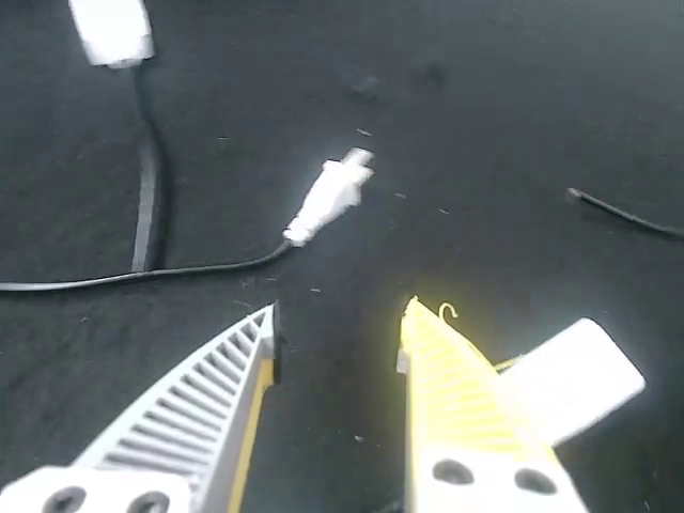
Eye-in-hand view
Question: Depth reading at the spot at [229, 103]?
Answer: Roughly 27.5 centimeters from the viewpoint.

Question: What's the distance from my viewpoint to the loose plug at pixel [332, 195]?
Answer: 22.1 centimeters or so.

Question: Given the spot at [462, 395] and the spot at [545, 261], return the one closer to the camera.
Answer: The spot at [462, 395].

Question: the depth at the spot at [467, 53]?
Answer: The depth is 32.9 centimeters.

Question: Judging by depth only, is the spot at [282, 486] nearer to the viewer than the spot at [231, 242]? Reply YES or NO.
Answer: YES.

